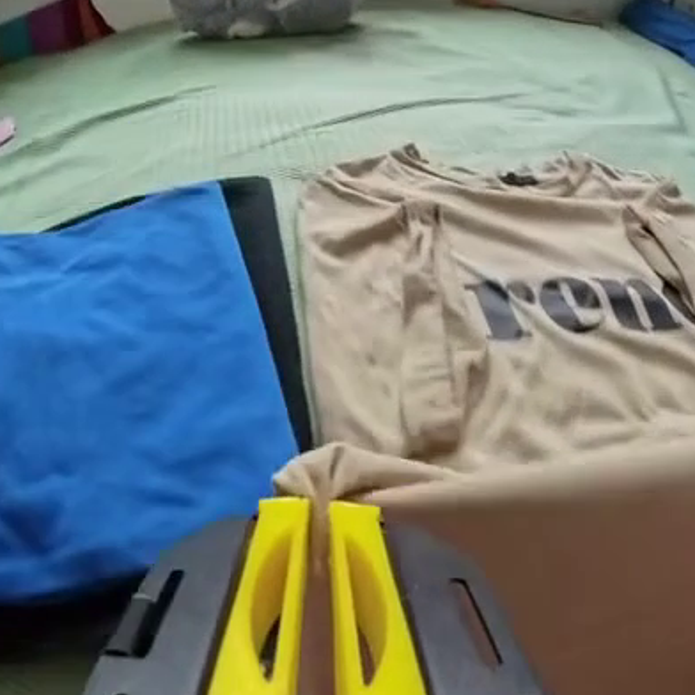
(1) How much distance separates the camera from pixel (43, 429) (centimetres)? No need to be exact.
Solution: 27
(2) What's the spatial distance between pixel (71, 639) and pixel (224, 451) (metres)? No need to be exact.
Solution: 0.14
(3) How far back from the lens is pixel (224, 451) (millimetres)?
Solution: 268
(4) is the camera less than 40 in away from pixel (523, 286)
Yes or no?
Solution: Yes
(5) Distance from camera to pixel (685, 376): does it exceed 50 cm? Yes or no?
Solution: No
